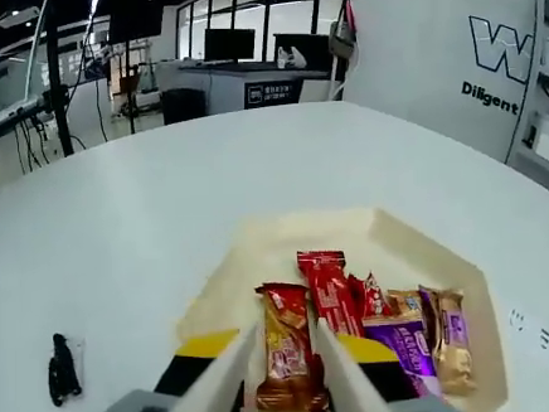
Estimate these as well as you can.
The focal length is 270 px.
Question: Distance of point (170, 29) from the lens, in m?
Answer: Point (170, 29) sits about 4.620 m away.

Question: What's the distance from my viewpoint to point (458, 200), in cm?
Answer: I'd say 32.2 cm.

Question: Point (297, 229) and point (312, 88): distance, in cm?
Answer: Estimated: 225.8 cm.

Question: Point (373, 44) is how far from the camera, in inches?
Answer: 75.8 in.

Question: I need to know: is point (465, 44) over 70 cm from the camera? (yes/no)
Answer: yes

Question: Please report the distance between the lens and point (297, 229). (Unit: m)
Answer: 0.211 m, roughly.

